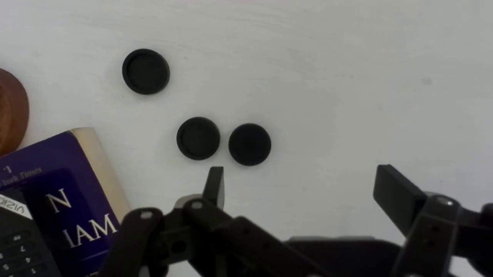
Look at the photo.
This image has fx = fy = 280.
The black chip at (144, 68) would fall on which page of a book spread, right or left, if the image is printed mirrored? right
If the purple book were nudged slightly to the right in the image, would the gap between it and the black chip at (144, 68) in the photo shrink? yes
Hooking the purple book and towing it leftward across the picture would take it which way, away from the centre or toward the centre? away from the centre
